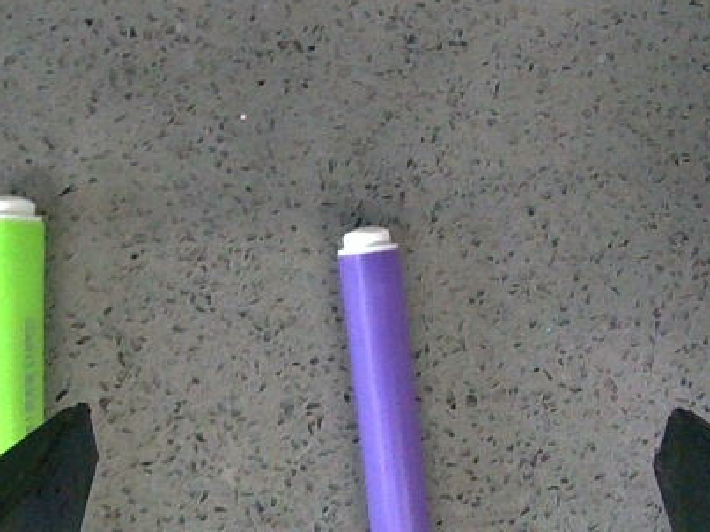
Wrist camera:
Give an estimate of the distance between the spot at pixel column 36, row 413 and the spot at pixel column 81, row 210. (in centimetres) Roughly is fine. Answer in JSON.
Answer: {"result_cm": 5}
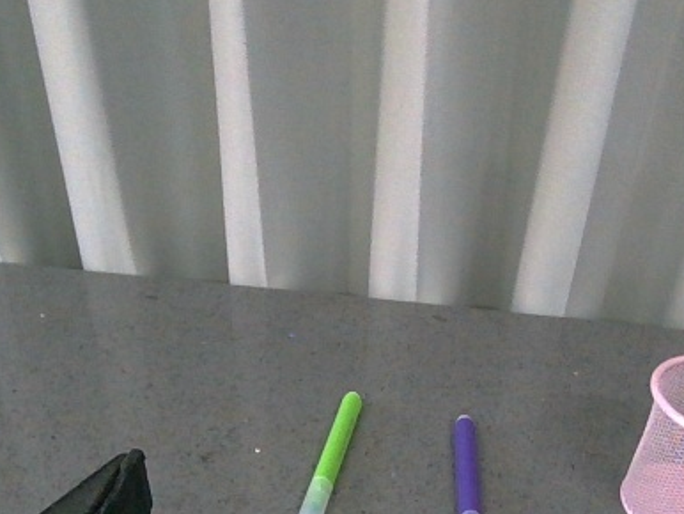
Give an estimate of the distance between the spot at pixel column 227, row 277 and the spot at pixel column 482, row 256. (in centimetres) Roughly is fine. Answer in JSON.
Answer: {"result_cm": 26}
